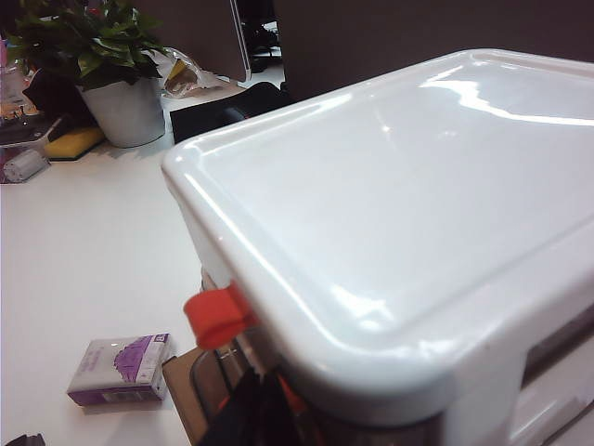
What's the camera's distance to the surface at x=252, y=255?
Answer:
0.095 metres
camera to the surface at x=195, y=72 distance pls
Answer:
1.149 metres
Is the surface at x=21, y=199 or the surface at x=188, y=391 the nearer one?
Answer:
the surface at x=188, y=391
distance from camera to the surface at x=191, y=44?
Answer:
1.288 metres
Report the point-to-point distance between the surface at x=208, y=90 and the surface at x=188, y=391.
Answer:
1.028 metres
